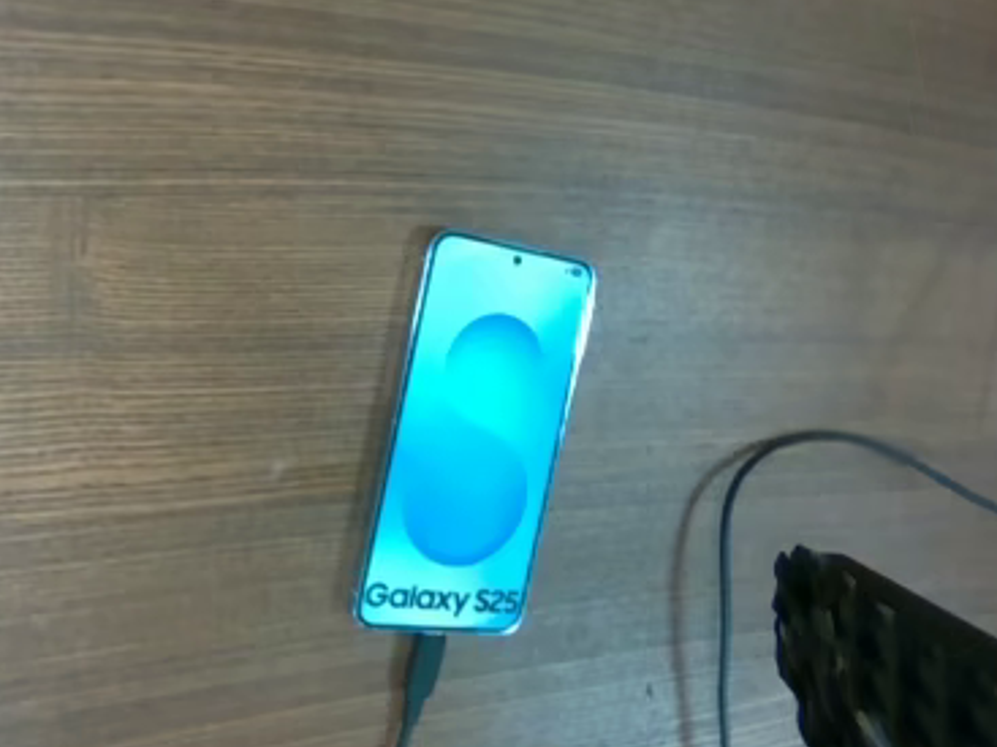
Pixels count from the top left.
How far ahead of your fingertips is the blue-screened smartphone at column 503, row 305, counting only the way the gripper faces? 216 mm
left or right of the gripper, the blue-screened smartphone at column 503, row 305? Right
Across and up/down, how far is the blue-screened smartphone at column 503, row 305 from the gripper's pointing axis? Right by 43 mm and down by 79 mm
